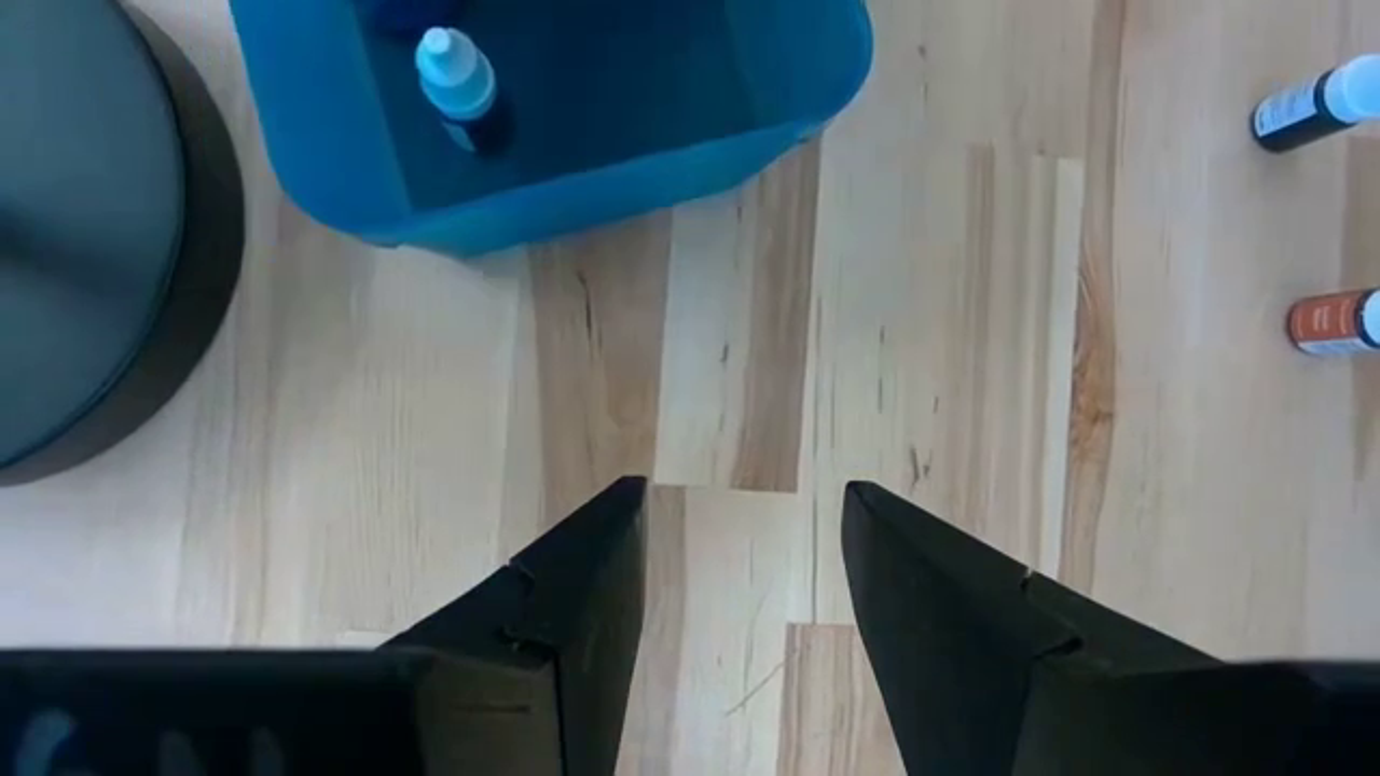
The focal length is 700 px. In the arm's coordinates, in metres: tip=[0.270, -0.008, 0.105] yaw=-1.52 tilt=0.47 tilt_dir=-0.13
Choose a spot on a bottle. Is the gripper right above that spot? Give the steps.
Bottle: at (1329, 104)
Going straight down, the gripper lands at: (699, 495)
Offset right in the picture ≈ 0.187 m
Offset up in the picture ≈ 0.118 m
Picture right, in the arm's axes = (cos(yaw), sin(yaw)) = (cos(-1.52), sin(-1.52)) = (0.051, -0.999)
Picture up, in the arm's axes = (-sin(yaw), cos(yaw)) = (0.999, 0.051)
Move = offset right × picture right + offset up × picture up = 0.187 × (0.051, -0.999) + 0.118 × (0.999, 0.051) = (0.127, -0.181) m
Goal = tip + move = (0.270, -0.008) + (0.127, -0.181) = (0.397, -0.189) m
Distance to move = √(0.127² + (-0.181)²) = 0.221 m
Lined up (within 0.02 m)? 0.221 ≥ 0.02, so no
